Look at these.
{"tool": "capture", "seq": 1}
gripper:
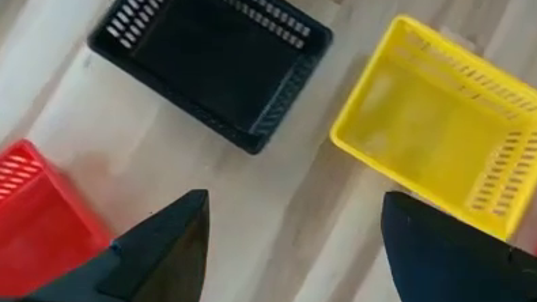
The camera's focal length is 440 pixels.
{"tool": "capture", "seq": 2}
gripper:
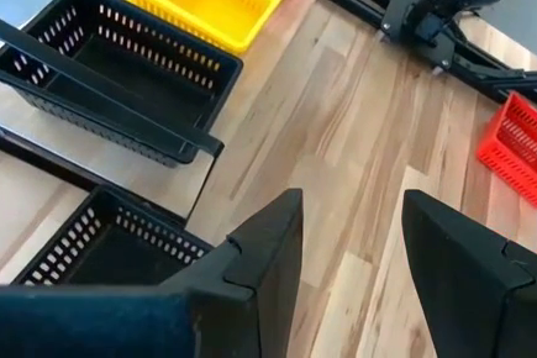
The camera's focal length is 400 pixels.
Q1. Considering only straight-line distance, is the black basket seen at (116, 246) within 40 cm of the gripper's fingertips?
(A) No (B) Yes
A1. B

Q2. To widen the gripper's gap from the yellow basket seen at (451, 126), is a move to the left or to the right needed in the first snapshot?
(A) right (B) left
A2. B

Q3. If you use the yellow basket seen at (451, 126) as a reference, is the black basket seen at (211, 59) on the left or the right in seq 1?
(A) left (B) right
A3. A

